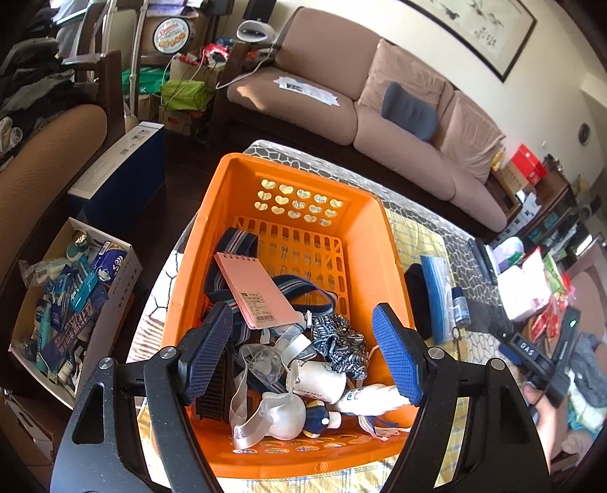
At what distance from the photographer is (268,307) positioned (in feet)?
0.714

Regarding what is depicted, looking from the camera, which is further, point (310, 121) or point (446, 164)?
point (446, 164)

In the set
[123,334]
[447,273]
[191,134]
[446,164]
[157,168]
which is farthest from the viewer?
[446,164]

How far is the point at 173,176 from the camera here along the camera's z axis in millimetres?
900

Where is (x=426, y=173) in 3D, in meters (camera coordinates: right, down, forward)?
(0.626, -0.353, 1.016)

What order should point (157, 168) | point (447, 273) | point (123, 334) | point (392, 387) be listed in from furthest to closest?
1. point (157, 168)
2. point (123, 334)
3. point (447, 273)
4. point (392, 387)

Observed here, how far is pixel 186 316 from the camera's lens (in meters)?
0.159

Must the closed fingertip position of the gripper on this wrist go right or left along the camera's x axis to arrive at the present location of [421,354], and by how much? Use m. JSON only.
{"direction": "right", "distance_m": 0.046}

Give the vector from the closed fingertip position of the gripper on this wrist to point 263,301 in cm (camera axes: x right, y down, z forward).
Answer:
(-3.7, 2.1, 9.0)

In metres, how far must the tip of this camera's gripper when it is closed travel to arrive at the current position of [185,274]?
0.101

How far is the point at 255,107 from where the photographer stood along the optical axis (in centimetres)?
87.8

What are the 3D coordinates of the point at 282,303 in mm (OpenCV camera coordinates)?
(-20, 62, 239)

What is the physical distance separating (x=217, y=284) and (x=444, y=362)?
0.668 feet

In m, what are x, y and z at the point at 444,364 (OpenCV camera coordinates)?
(0.052, 0.044, 0.066)

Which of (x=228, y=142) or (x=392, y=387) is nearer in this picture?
(x=392, y=387)

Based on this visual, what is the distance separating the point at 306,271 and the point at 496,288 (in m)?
0.682

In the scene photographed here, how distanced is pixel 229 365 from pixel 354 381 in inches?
5.45

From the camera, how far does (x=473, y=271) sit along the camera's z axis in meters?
0.554

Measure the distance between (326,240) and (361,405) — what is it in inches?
9.94

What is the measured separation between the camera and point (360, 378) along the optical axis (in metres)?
0.199

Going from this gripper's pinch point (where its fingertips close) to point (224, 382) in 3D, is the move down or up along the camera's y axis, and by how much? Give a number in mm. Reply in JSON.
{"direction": "down", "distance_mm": 83}

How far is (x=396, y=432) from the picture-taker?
6.56 inches

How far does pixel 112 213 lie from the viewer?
516mm

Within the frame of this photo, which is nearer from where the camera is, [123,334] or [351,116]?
[123,334]

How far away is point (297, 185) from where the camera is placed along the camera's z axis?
0.318 meters

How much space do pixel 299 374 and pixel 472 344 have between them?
438mm

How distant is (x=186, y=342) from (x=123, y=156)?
0.703 m
